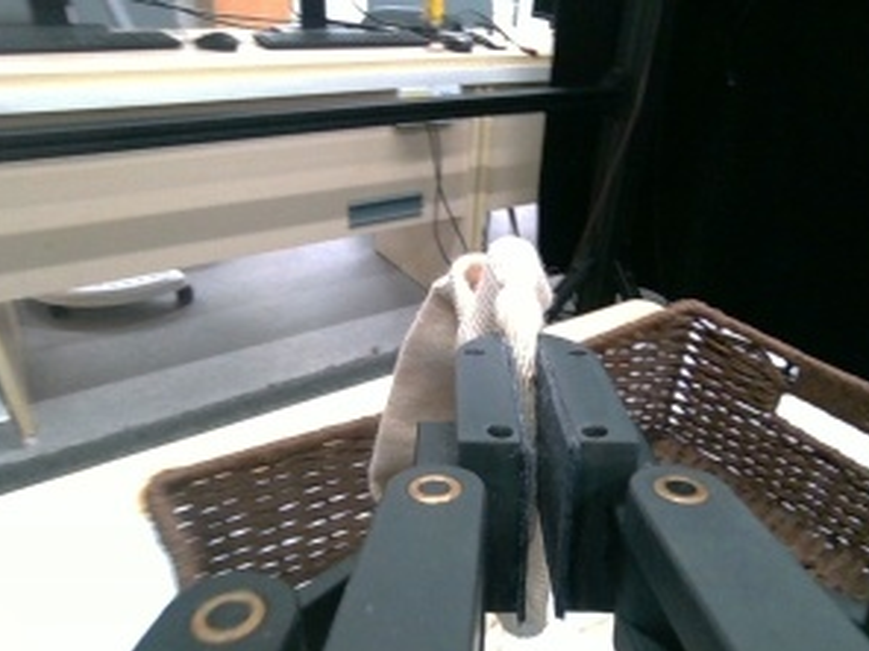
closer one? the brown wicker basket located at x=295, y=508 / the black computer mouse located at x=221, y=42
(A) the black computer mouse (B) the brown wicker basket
B

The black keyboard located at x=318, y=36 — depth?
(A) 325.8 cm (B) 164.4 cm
B

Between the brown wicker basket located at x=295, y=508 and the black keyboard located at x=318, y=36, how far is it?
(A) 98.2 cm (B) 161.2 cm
B

